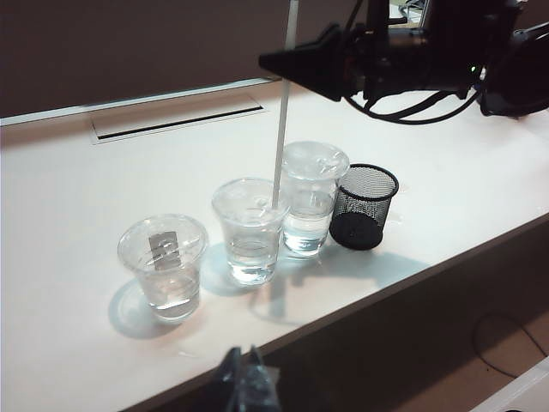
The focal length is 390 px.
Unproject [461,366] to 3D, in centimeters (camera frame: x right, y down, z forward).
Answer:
(57.2, 50.8, 125.0)

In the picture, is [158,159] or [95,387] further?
[158,159]

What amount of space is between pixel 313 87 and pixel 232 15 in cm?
64.7

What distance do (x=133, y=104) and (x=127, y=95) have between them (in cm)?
2.8

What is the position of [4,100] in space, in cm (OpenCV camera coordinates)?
(-56.2, -21.5, 79.0)

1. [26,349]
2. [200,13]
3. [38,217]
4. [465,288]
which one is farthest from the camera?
[465,288]

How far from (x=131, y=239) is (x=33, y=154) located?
45.8 centimetres

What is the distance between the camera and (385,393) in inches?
45.93

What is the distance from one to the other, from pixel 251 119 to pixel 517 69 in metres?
0.63

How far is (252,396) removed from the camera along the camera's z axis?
80 millimetres

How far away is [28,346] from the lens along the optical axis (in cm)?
44.3

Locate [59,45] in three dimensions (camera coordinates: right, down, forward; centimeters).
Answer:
(-44.2, -32.2, 77.7)

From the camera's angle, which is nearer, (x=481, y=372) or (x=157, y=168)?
(x=157, y=168)

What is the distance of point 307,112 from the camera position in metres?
0.94

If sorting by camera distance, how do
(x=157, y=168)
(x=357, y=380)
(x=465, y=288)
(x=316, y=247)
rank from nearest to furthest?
(x=316, y=247) < (x=157, y=168) < (x=357, y=380) < (x=465, y=288)

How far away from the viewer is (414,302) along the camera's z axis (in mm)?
1437

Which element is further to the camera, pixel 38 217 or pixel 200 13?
pixel 200 13

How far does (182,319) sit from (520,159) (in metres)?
0.75

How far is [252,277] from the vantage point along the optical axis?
1.682 ft

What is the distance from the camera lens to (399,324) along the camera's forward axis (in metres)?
1.36

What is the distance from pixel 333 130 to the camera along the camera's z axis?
0.88m

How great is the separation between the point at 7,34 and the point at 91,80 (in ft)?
0.55

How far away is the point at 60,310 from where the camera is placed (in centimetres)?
48.2
